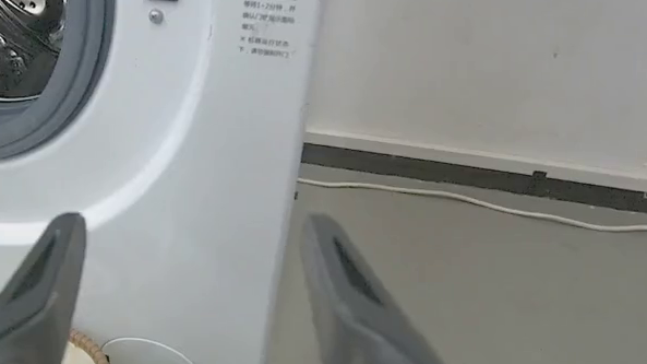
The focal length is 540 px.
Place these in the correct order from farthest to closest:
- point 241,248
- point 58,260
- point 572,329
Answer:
point 572,329
point 241,248
point 58,260

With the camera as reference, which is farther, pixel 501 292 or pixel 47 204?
pixel 501 292

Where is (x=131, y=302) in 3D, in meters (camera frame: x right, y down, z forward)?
(-0.175, 0.109, 0.466)

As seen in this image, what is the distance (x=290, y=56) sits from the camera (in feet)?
1.115

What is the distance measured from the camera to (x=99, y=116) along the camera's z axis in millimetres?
389

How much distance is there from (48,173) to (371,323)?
0.404m

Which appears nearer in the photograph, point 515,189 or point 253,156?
point 253,156

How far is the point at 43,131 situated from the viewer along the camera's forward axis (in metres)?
0.396

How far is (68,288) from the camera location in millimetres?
90

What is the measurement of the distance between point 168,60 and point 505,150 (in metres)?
0.778

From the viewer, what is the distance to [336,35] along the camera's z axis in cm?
92.6

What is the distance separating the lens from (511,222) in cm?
98.4

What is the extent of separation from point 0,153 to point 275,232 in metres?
0.243

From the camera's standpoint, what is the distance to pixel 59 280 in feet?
0.289

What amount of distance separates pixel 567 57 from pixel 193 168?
0.739m

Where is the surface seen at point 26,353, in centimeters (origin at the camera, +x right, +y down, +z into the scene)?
(-4.6, 2.7, 7.4)

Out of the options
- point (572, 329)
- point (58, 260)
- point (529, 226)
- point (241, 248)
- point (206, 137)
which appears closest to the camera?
point (58, 260)

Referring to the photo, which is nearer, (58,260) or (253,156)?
(58,260)

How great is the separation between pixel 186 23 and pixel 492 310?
634mm

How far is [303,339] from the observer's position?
712 mm

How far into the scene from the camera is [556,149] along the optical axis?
1.020 metres

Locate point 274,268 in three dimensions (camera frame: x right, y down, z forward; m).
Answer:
(-0.038, 0.068, 0.433)

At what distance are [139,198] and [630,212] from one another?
2.952 feet
